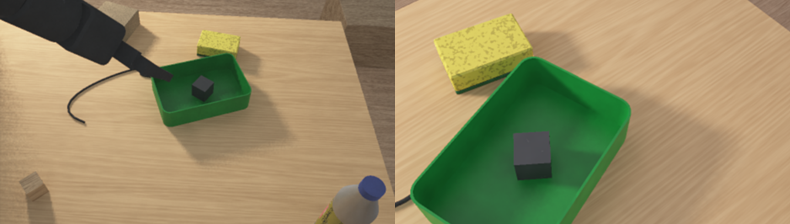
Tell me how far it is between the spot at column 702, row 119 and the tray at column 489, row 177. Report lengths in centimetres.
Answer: 23.5cm.
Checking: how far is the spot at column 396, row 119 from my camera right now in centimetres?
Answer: 46.6cm.
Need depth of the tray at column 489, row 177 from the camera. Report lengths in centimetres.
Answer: 43.0cm.
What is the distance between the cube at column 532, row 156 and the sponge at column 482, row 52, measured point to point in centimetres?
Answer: 14.2cm.
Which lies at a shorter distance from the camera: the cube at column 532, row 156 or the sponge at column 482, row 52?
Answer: The cube.
